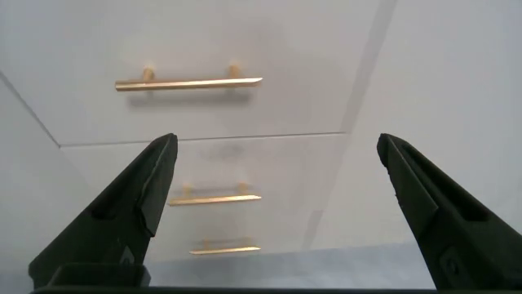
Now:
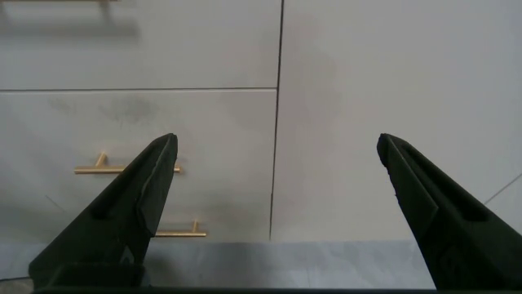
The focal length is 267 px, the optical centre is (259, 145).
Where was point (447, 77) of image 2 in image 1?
[469, 135]
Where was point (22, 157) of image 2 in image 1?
hidden
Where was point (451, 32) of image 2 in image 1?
[473, 109]
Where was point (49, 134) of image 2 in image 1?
hidden
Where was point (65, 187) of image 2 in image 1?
hidden
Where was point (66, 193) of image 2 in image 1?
hidden
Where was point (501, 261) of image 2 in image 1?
on the gripper
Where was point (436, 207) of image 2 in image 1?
on the gripper
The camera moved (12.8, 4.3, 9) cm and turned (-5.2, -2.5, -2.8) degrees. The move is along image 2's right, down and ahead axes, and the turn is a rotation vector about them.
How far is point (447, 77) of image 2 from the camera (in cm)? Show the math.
Same point in image 1: (469, 135)
Lens distortion: small
Without the rotation = (469, 135) rotated by (5.2, 2.5, 2.8) degrees = (491, 121)
Shift in x = 491 - 447 = 44 px
Pixels from centre = 491 - 259 = 232 px
Depth = (focal length * move right - pixels from centre * move ahead) / shift = (267 * 12.8 - 232 * 9) / 44 = (3417.6 - 2088) / 44 = 1329.6 / 44 = 30.2 cm
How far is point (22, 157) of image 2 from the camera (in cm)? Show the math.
Same point in image 1: hidden, so can't triangulate
Depth by eye: about 39.3 cm
